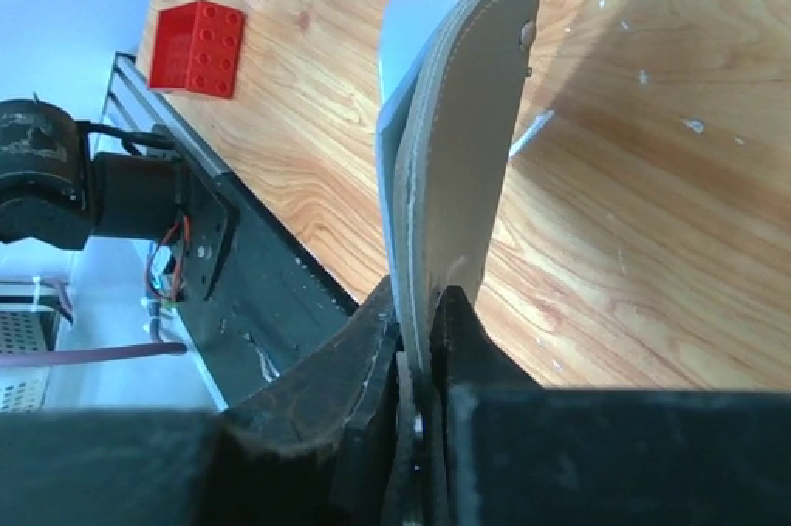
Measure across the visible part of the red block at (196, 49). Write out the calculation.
True size ~ 6.2 cm
Opposite edges: (190, 90), (204, 0)
Size in pixels = sqrt((204 - 190)**2 + (90 - 0)**2) = 91 px
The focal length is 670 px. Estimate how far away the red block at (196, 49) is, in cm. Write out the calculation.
Distance from the camera = focal length * true size / size in pixels = 670 * 6.2 / 91 = 45.6 cm
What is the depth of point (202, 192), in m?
0.480
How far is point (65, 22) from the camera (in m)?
0.689
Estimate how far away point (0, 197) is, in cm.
40.4
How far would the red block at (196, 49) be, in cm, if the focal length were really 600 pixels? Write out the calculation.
Distance from the camera = focal length * true size / size in pixels = 600 * 6.2 / 91 = 40.9 cm
